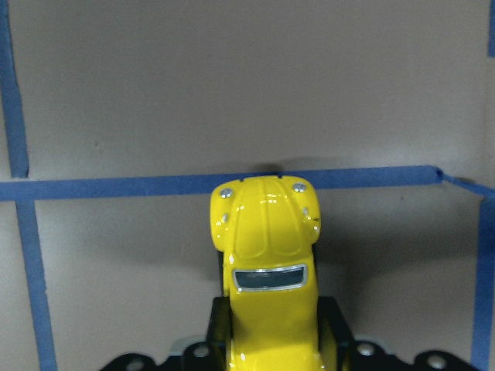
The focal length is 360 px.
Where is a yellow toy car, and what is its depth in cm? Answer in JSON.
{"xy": [267, 263], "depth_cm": 15.2}
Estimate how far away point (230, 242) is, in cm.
15.7
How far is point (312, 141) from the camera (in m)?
0.182
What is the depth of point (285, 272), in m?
0.151
